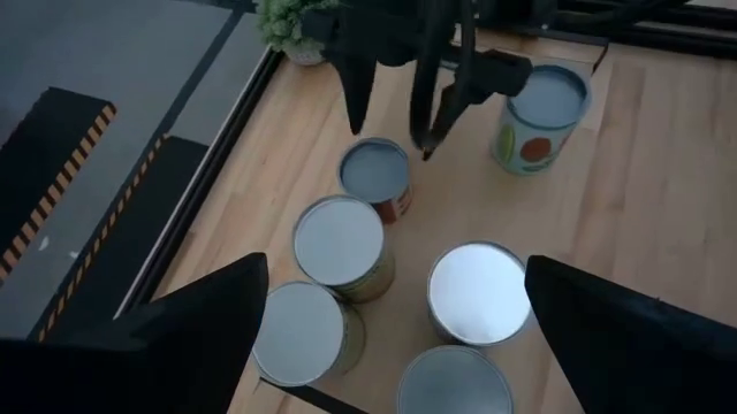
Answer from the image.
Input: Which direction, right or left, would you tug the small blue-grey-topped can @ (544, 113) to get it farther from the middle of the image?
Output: right
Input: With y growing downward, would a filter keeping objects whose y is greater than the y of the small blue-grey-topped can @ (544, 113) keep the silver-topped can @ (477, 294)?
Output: yes
